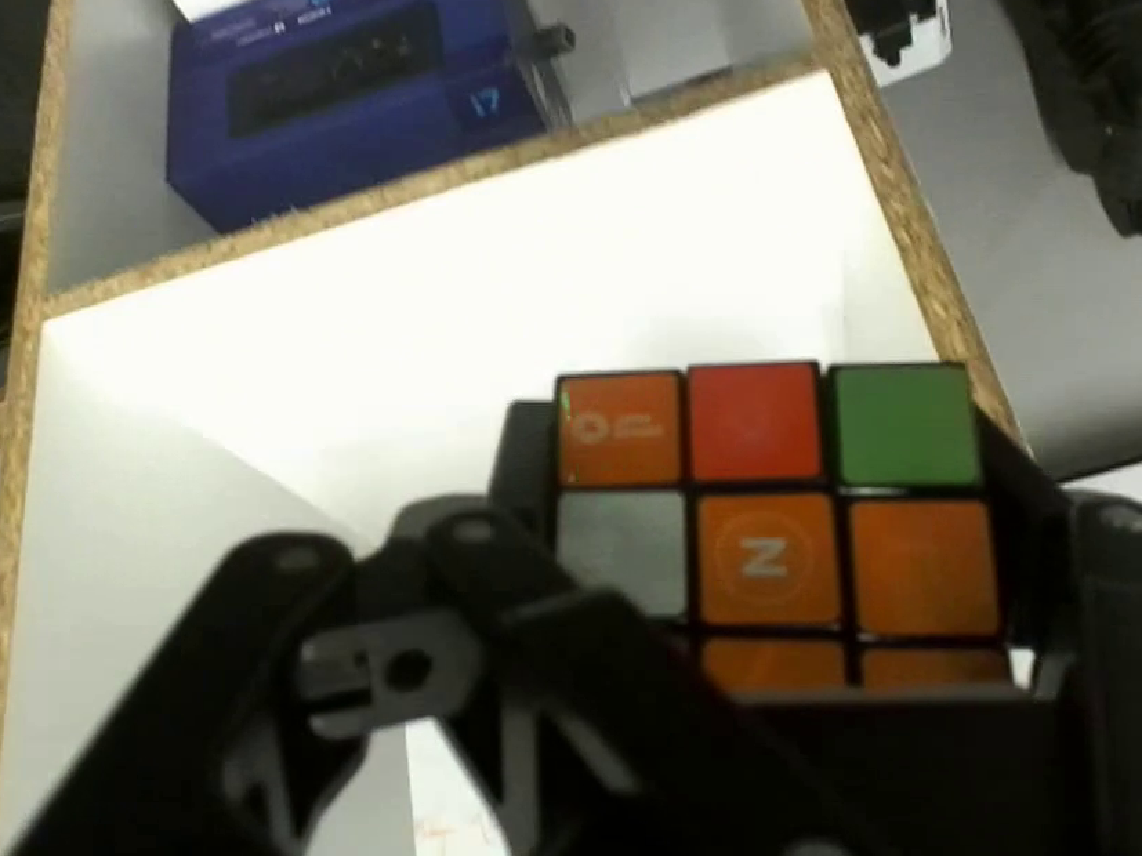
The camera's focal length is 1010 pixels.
Prompt: the cube at (906,417) how wide
Response: Approx. 0.020 m

Prompt: Report the depth value at the cube at (906,417).
Response: Approx. 0.146 m

